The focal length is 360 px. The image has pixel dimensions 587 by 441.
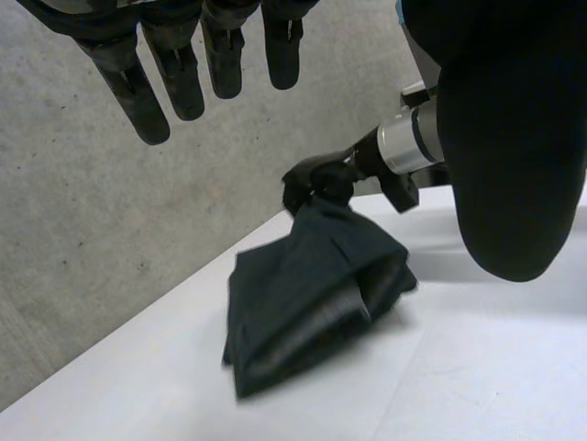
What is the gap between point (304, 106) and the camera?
1.12 metres

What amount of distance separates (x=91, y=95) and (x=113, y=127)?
6.4 cm

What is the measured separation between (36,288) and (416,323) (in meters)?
0.58

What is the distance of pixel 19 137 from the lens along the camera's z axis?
1.866 feet

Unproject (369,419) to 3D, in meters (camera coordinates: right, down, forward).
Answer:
(0.062, 0.163, 0.298)

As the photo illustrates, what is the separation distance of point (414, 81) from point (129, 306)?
1692 millimetres

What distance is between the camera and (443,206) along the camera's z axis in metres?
0.64

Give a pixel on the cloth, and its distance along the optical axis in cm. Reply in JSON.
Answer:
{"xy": [303, 294], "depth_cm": 36.5}

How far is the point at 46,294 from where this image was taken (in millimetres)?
584

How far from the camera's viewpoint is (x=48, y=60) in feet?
1.98

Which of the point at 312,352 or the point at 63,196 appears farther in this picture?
the point at 63,196

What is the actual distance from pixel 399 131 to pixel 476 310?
20.8 cm

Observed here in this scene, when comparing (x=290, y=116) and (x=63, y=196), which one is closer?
(x=63, y=196)

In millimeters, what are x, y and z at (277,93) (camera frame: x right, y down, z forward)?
(-48, -373, 1030)

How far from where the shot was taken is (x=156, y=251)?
2.399 ft

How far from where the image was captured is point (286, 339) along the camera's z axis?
0.36 metres

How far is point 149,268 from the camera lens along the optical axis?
0.72 metres

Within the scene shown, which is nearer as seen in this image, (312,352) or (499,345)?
(499,345)
